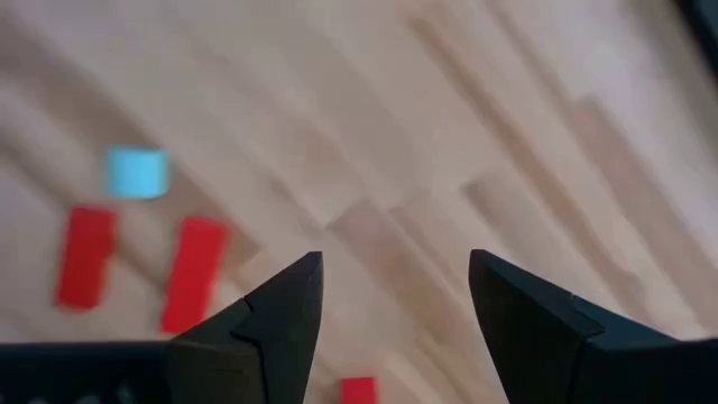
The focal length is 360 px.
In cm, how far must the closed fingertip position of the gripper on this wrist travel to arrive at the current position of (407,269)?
17.7

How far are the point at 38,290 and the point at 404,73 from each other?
31.1cm

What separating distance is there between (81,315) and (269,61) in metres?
0.240

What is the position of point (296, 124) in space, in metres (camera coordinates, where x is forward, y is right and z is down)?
(0.249, -0.047, -0.054)

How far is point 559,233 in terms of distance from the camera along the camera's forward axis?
11.07 inches

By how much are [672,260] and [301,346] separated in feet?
1.111

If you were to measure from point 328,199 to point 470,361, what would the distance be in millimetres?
185

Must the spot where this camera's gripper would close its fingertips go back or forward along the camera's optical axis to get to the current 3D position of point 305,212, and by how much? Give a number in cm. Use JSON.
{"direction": "forward", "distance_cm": 15.6}

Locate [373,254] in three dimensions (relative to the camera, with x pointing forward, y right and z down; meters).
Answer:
(0.277, 0.005, 0.038)

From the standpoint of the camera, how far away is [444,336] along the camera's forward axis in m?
0.298

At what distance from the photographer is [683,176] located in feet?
0.904

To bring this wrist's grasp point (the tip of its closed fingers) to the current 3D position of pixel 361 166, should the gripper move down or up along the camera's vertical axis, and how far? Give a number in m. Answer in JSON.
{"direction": "up", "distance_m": 0.045}

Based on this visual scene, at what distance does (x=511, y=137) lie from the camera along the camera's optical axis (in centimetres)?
26.0

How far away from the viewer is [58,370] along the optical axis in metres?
0.036

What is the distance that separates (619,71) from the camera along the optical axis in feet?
0.828

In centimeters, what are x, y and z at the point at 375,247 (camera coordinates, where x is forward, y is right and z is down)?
(27.5, 0.7, 3.3)

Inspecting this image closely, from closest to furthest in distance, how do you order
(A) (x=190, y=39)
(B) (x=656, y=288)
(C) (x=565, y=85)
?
1. (A) (x=190, y=39)
2. (C) (x=565, y=85)
3. (B) (x=656, y=288)

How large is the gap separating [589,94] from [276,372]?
279mm

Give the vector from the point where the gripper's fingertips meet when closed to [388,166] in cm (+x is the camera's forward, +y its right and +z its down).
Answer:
(15.1, 0.6, -4.5)

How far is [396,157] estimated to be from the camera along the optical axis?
0.259 meters

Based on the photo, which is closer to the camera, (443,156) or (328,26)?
(328,26)

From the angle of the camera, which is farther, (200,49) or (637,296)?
(637,296)

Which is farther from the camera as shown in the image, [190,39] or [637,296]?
[637,296]

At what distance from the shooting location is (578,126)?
0.261 meters

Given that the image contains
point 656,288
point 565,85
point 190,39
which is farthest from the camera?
point 656,288

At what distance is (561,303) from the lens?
0.233 feet

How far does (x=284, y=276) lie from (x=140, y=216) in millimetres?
222
